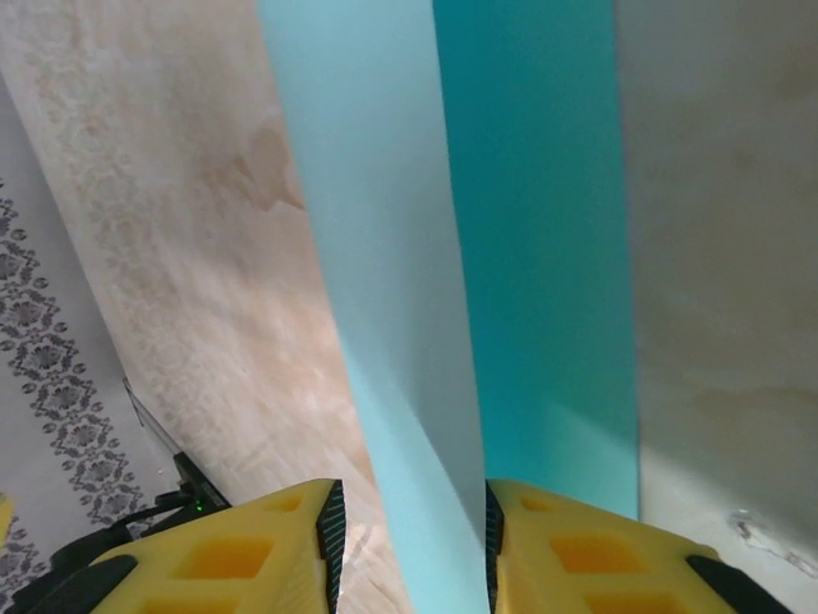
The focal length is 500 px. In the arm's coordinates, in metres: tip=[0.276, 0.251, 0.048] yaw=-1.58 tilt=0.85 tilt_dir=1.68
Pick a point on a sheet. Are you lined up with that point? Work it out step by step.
Sheet: at (385, 256)
Going straight down, the gripper lands at: (536, 409)
Gap right in the picture: about -0.052 m
Gap up in the picture: about 0.022 m
Picture right, in the arm's axes = (cos(yaw), sin(yaw)) = (cos(-1.58), sin(-1.58)) = (-0.009, -1.000)
Picture up, in the arm's axes = (-sin(yaw), cos(yaw)) = (1.000, -0.009)
Move = gap right * picture right + gap up * picture up = -0.052 * (-0.009, -1.000) + 0.022 * (1.000, -0.009) = (0.022, 0.052) m
New position = tip + move = (0.276, 0.251) + (0.022, 0.052) = (0.298, 0.303) m
Length of the move = sqrt(0.022^2 + 0.052^2) = 0.056 m
Lined up (within 0.02 m)? 0.056 >= 0.02, so no
